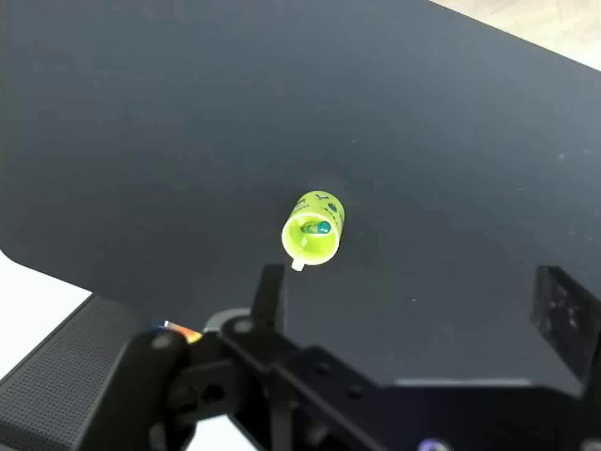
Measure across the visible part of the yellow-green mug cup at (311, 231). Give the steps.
True span: about 12.3 cm
Opposite edges: (304, 265), (321, 191)
Span in the image = sqrt((321 - 304)^2 + (265 - 191)^2) = 76 px
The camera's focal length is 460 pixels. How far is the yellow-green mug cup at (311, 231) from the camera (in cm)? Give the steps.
Depth = focal length * true span / span in the image = 460 * 12.3 / 76 = 74.4 cm
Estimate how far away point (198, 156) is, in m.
0.755
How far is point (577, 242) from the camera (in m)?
0.735
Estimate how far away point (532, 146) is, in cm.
68.0
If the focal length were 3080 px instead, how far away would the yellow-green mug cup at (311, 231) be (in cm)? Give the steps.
Depth = focal length * true span / span in the image = 3080 * 12.3 / 76 = 498.5 cm
